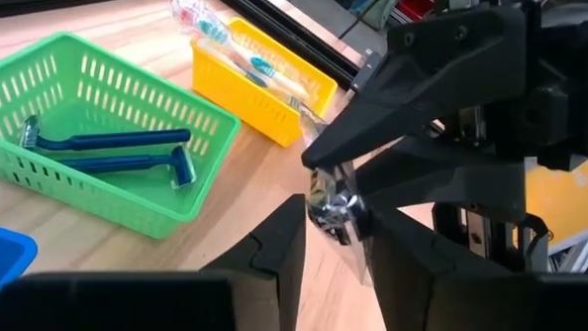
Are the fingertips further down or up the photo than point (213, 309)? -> up
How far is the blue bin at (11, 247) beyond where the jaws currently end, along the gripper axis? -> about 2.7cm
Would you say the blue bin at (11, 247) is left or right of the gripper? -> left
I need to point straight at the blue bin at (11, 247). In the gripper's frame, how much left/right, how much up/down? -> left: 14.7cm, then down: 3.5cm
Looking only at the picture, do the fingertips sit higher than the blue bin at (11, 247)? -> yes
